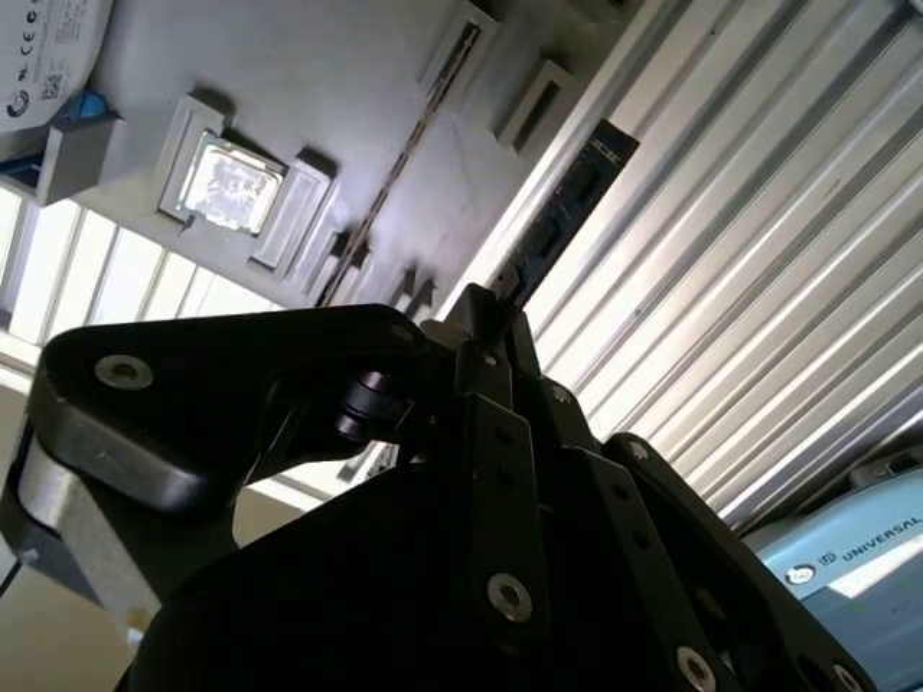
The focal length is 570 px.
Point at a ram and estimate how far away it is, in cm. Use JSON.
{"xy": [576, 195], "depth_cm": 13.5}
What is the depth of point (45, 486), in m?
0.070
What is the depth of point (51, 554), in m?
0.076
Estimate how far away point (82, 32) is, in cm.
20.0
